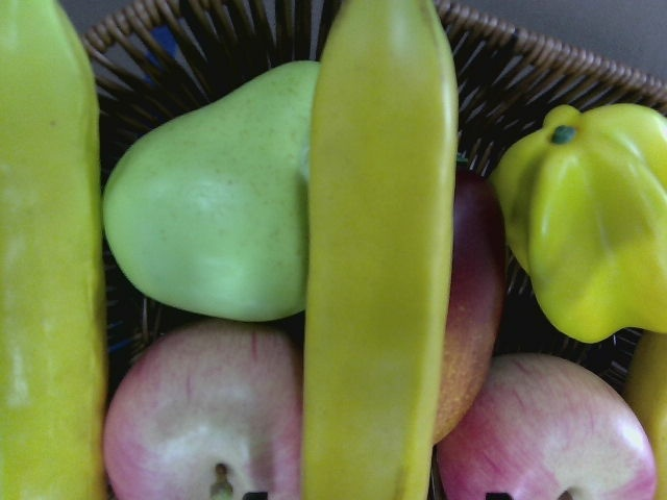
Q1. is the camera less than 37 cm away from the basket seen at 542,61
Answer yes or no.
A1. Yes

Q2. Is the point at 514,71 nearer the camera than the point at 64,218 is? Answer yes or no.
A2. No

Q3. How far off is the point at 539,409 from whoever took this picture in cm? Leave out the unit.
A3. 17.5

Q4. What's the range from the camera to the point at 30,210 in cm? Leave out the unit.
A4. 12.4

